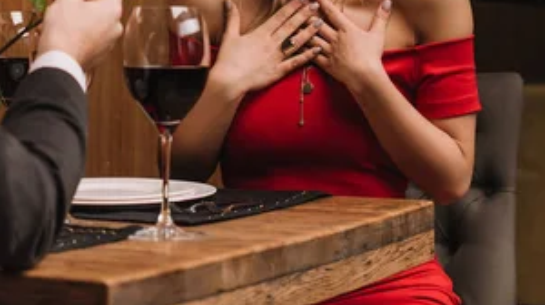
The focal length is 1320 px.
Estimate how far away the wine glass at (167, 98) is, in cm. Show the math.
Opposite edges: (163, 6), (163, 240)
True span ≈ 25.7 cm
Apparent span = 240 - 6 = 234 px
Distance from the camera = focal length × true span / apparent span = 1320 × 25.7 / 234 = 145.0 cm
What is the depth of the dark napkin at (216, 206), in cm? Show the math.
Opposite edges: (89, 220), (322, 192)
True span ≈ 27.1 cm
Apparent span = √((322 - 89)² + (220 - 192)²) = 235 px
Distance from the camera = focal length × true span / apparent span = 1320 × 27.1 / 235 = 152.2 cm
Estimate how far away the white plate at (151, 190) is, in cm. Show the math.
Opposite edges: (76, 191), (216, 191)
True span ≈ 17.1 cm
Apparent span = 216 - 76 = 140 px
Distance from the camera = focal length × true span / apparent span = 1320 × 17.1 / 140 = 161.2 cm
